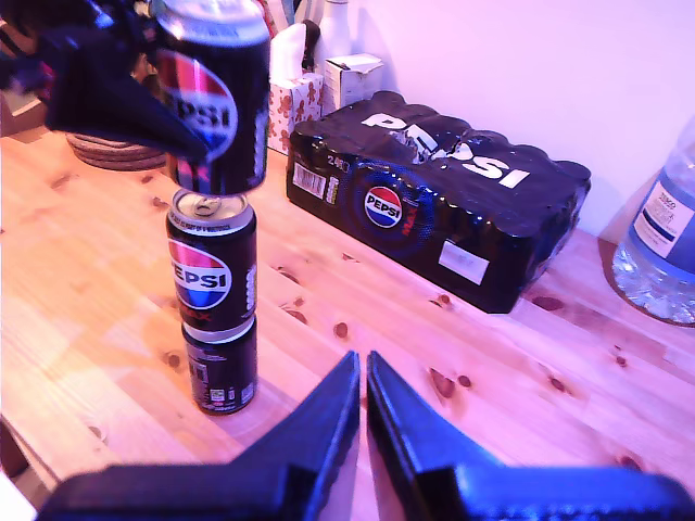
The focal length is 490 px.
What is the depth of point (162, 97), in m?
0.285
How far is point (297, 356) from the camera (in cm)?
54.3
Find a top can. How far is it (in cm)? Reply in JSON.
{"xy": [211, 22], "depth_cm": 26.0}
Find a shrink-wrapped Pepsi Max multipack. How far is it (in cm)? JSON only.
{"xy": [474, 211], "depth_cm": 59.0}
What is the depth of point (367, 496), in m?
0.434
